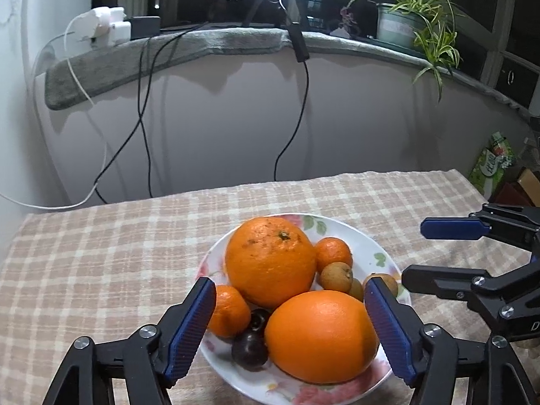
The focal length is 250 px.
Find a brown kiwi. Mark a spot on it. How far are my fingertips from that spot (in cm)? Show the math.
Where the fingertips would meet: at (290, 280), depth ~ 13.1 cm
Brown kiwi: at (336, 275), depth ~ 17.6 cm
Ahead = object depth - fingertip depth = 17.6 - 13.1 = 4.5 cm
Right of the fingertips ~ 3.4 cm
Down from the fingertips ~ 0.9 cm
Total distance = sqrt(ahead**2 + right**2 + down**2) = sqrt(4.5**2 + 3.4**2 + 0.9**2) = 5.7 cm
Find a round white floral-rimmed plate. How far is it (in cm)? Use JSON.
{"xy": [269, 386], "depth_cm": 13.8}
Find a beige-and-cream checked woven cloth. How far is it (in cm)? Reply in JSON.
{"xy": [97, 272], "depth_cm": 20.1}
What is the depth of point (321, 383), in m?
0.145
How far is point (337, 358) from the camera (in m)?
0.126
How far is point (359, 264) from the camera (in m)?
0.229
